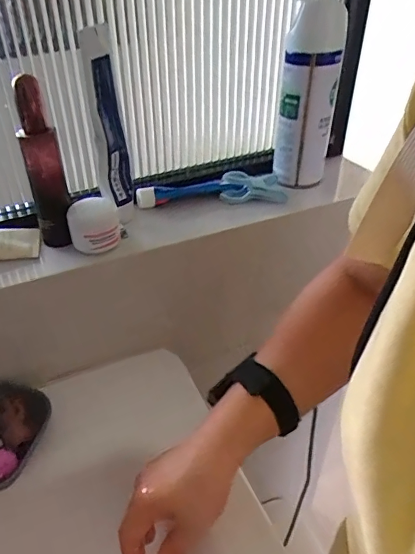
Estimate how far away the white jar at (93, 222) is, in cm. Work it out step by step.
Edge pixels: (94, 197), (94, 254)
True size ≈ 6.6 cm
Size in pixels = 254 - 197 = 57 px
Focal length ≈ 450 px
Depth = focal length * true size / size in pixels = 450 * 6.6 / 57 = 52.1 cm
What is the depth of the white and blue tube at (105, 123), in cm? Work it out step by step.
Edge pixels: (92, 25), (120, 221)
True size ≈ 22.5 cm
Size in pixels = sqrt((120 - 92)^2 + (221 - 25)^2) = 198 px
Depth = focal length * true size / size in pixels = 450 * 22.5 / 198 = 51.1 cm
